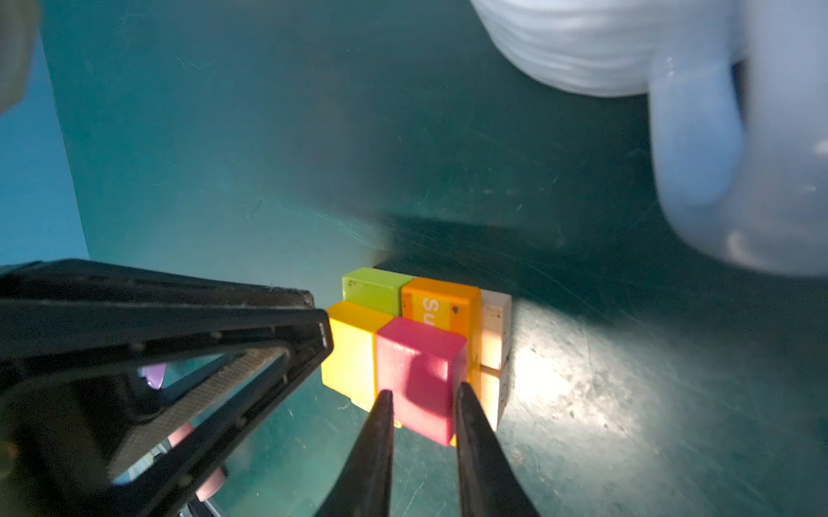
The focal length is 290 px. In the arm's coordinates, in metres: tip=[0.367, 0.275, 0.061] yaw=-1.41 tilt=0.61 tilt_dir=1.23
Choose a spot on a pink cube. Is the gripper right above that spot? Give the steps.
Pink cube: pixel (421, 354)
Spot straight below the gripper: (417, 398)
Gap right in the picture ≈ 0.002 m
Gap up in the picture ≈ 0.016 m
Picture right, in the arm's axes = (cos(yaw), sin(yaw)) = (cos(-1.41), sin(-1.41)) = (0.160, -0.987)
Picture up, in the arm's axes = (-sin(yaw), cos(yaw)) = (0.987, 0.160)
Move = gap right * picture right + gap up * picture up = 0.002 * (0.160, -0.987) + 0.016 * (0.987, 0.160) = (0.016, 0.001) m
Goal = tip + move = (0.367, 0.275) + (0.016, 0.001) = (0.383, 0.276) m
Distance to move = sqrt(0.016^2 + 0.001^2) = 0.016 m
Lined up (within 0.02 m)? 0.016 < 0.02, so yes
